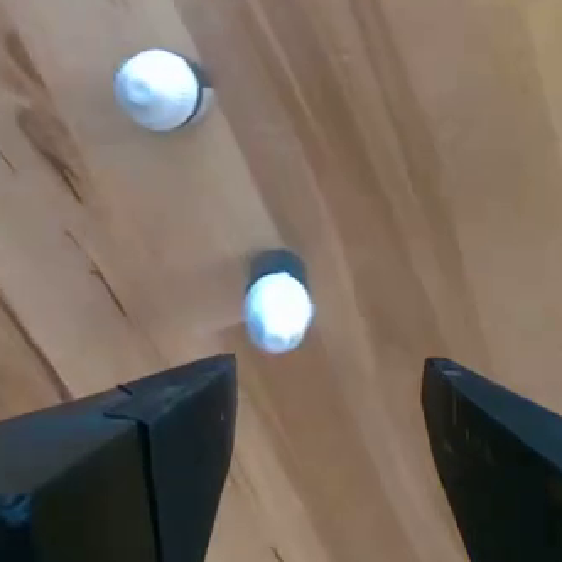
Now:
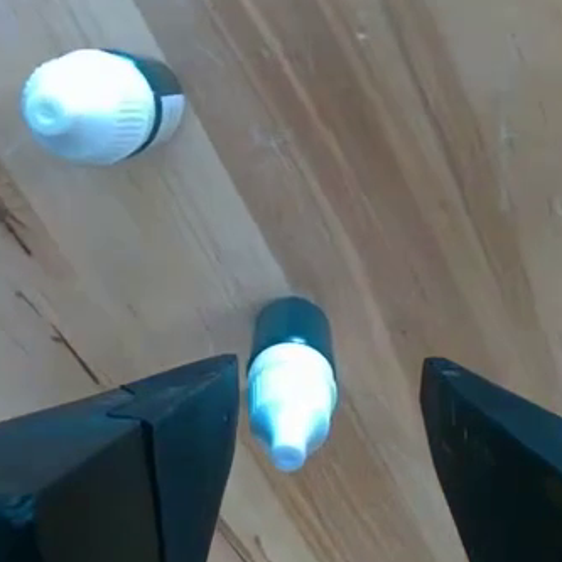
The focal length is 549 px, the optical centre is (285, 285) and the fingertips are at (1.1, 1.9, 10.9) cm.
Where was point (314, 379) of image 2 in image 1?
[297, 301]
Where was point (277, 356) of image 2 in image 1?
[269, 282]
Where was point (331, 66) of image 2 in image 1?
[322, 76]
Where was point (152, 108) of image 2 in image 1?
[196, 95]
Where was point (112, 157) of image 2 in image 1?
[170, 125]
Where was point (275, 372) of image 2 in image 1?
[269, 289]
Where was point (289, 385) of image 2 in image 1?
[278, 298]
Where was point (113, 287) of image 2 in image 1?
[144, 233]
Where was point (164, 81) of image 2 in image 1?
[203, 77]
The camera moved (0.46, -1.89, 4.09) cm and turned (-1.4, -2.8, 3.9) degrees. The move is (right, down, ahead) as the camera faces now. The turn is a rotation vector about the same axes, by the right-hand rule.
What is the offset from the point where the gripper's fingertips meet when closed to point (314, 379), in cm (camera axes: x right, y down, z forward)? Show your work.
In image 1: (297, 301)
Lens distortion: small
With the camera's turn undone = (297, 301) rotated by (1.4, 2.8, -3.9) degrees = (324, 286)
Shift in y = 286 − 379 = -93 px
Pixels from centre = 286 − 285 = 1 px
Depth = (focal length × move down − pixels from centre × move ahead) ÷ shift = (549 × (-1.89) − 1 × 4.09) ÷ (-93) = (-1037.61 − 4.09) ÷ (-93) = -1041.7 ÷ (-93) = 11.2 cm
Right of the camera = (x − centre x) × depth ÷ focal length = (314 − 285) × 11.2 ÷ 549 = 0.6 cm
Down from the camera = (y − centre y) × depth ÷ focal length = (379 − 285) × 11.2 ÷ 549 = 1.9 cm
From the fingertips = (right, down, depth) − fingertips = (0.6, 1.9, 11.2) − (1.1, 1.9, 10.9) = (-0.5, 0.0, 0.3) cm
Between the fingers? yes
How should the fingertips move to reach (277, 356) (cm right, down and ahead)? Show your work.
In image 1: (269, 282)
Lens distortion: small
With the camera's turn undone = (269, 282) rotated by (1.4, 2.8, -3.9) degrees = (295, 269)
Shift in y = 269 − 356 = -87 px
Pixels from centre = 269 − 285 = -16 px
Depth = (focal length × move down − pixels from centre × move ahead) ÷ shift = (549 × (-1.89) − (-16) × 4.09) ÷ (-87) = (-1037.61 − (-65.44)) ÷ (-87) = -972.17 ÷ (-87) = 11.2 cm
Right of the camera = (x − centre x) × depth ÷ focal length = (277 − 285) × 11.2 ÷ 549 = -0.2 cm
Down from the camera = (y − centre y) × depth ÷ focal length = (356 − 285) × 11.2 ÷ 549 = 1.4 cm
From the fingertips = (right, down, depth) − fingertips = (-0.2, 1.4, 11.2) − (1.1, 1.9, 10.9) = (-1.3, -0.5, 0.3) cm
Between the fingers? yes
